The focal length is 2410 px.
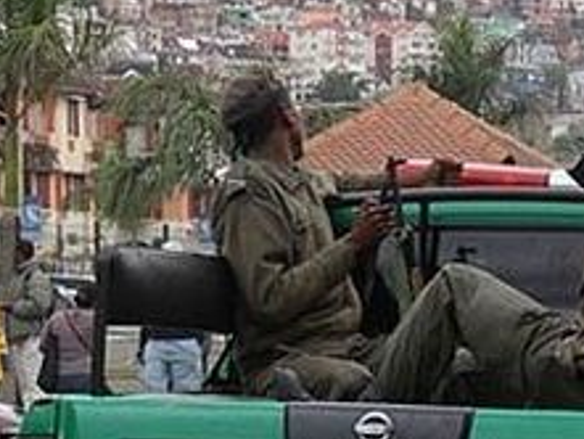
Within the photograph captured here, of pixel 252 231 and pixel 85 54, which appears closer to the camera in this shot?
pixel 252 231

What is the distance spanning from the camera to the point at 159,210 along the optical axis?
50139 millimetres

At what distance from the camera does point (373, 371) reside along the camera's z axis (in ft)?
21.1

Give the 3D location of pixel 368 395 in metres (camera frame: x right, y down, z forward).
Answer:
(0.20, 0.45, 6.17)

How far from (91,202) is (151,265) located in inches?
2126

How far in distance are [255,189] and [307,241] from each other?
21 centimetres

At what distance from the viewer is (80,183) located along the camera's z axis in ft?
262

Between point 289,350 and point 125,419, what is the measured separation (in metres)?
1.39

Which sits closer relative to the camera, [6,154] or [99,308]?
[99,308]

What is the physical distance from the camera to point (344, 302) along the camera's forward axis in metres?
6.80

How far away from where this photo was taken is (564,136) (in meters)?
65.5

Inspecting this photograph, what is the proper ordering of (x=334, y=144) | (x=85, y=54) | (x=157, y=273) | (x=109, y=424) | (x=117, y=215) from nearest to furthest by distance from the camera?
(x=109, y=424), (x=157, y=273), (x=85, y=54), (x=334, y=144), (x=117, y=215)

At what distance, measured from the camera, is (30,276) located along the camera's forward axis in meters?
18.9

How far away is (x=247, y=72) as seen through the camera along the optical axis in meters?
7.09

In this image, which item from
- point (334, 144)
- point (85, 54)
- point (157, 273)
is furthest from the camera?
point (334, 144)

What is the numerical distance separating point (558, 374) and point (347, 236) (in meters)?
0.98

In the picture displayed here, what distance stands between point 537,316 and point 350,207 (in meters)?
1.48

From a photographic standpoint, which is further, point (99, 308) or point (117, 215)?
point (117, 215)

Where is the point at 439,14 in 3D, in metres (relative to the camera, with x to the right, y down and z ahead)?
(3.12, -4.31, 51.01)

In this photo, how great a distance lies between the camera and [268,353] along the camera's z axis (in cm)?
674

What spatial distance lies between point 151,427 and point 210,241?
1.99 metres

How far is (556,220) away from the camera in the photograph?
708 centimetres

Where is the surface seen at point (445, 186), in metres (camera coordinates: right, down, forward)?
(0.47, -0.10, 7.41)
